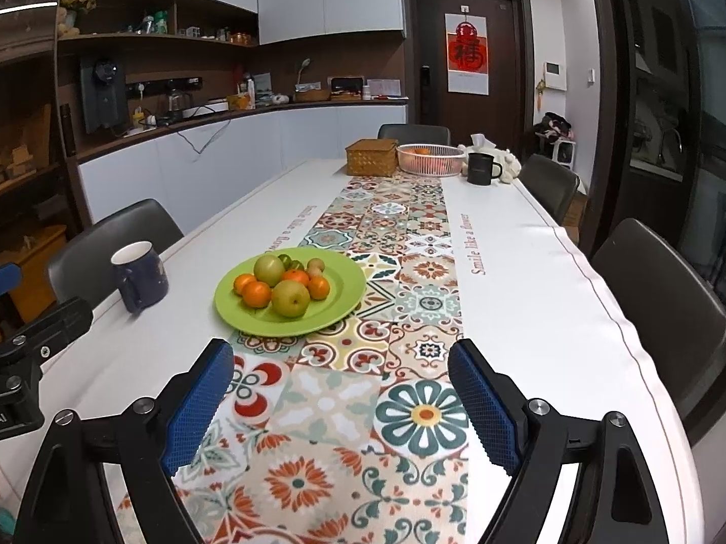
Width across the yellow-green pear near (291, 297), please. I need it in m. 0.049
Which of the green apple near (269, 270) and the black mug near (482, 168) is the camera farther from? black mug
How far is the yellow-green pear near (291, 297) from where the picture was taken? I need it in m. 0.378
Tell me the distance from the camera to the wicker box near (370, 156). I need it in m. 0.991
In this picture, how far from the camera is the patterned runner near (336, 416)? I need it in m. 0.269
